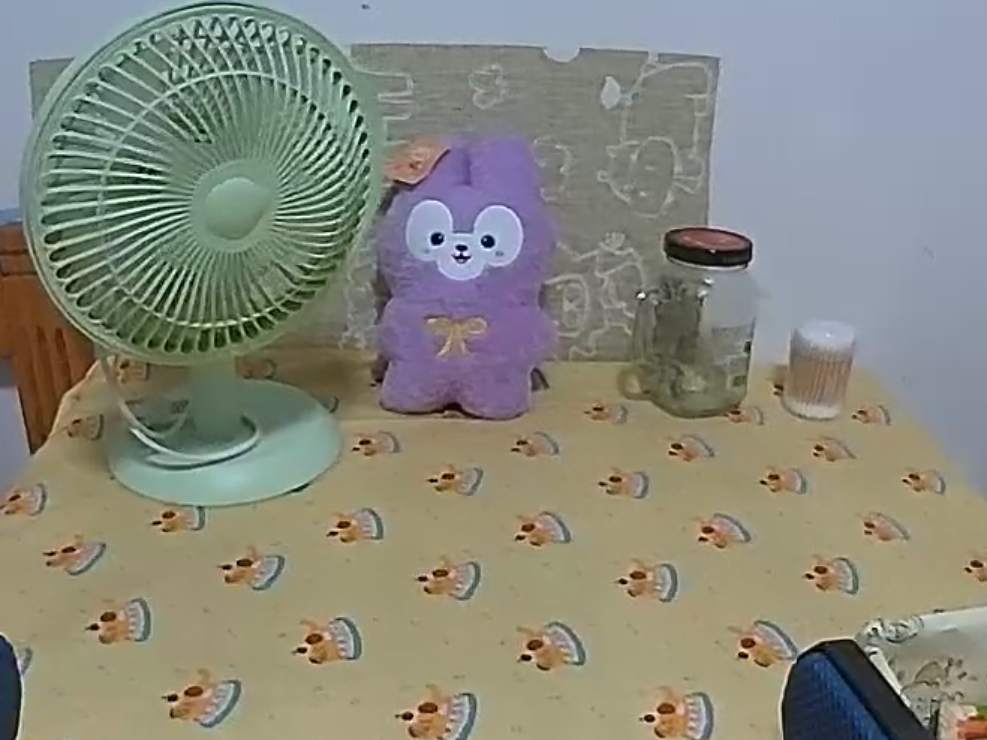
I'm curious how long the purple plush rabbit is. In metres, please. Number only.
0.218

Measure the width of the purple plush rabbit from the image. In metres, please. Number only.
0.123

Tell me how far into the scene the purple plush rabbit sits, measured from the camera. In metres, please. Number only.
0.703

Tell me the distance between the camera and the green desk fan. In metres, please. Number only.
0.487

